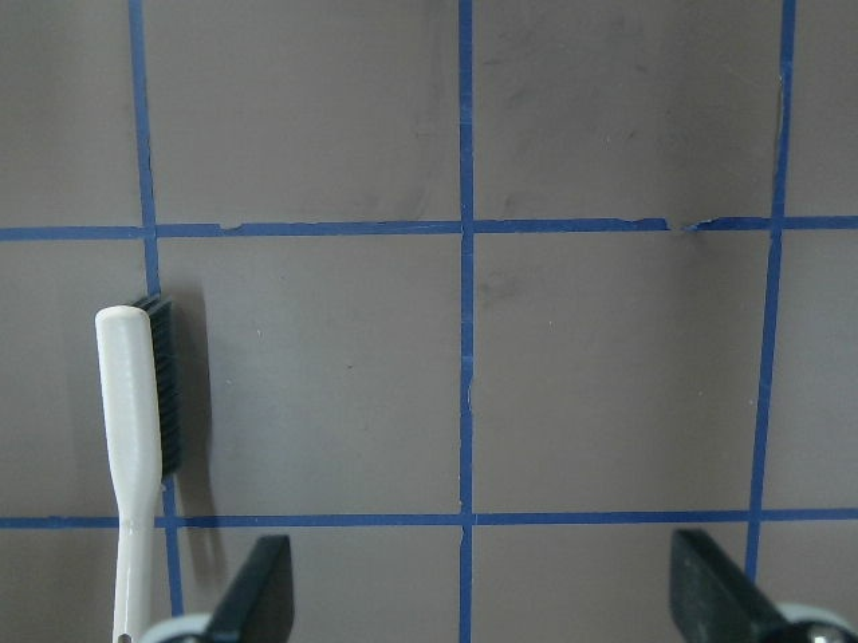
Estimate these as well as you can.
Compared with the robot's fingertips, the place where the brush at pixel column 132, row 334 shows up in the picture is higher.
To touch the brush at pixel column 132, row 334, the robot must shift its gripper 22.2 cm left, 2.4 cm up and 27.5 cm forward.
